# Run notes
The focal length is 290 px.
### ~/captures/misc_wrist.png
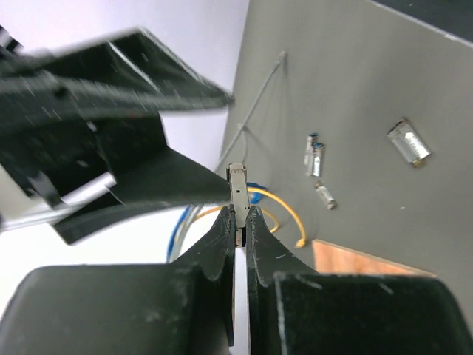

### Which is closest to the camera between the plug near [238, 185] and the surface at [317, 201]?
plug near [238, 185]

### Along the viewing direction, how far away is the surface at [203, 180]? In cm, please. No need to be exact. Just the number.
20

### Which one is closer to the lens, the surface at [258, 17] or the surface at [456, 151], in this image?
surface at [456, 151]

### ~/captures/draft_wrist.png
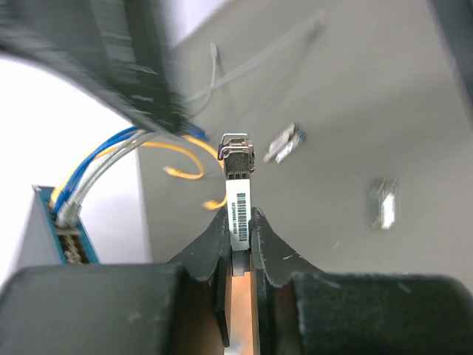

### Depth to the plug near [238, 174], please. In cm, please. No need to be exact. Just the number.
10

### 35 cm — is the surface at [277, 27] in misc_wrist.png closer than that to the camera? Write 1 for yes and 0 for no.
0

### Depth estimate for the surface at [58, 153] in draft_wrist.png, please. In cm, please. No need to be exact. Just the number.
64

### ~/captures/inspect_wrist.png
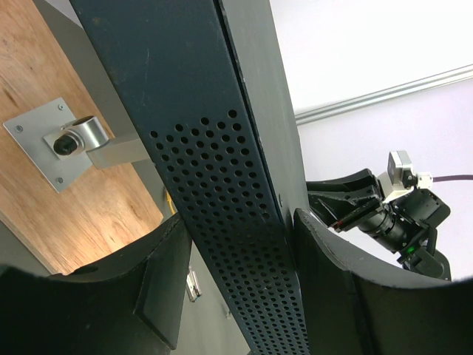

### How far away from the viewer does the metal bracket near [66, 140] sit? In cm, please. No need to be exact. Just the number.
34

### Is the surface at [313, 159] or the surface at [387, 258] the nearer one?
surface at [387, 258]

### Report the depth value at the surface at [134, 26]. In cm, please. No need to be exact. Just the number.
9

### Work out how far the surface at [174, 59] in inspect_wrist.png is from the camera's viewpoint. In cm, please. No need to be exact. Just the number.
9

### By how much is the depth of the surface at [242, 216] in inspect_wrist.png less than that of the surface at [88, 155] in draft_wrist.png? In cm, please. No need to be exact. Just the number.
25

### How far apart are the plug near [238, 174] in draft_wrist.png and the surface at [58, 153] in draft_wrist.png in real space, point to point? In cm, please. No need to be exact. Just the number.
68

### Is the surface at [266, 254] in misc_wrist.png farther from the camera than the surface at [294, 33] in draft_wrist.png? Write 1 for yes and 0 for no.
0

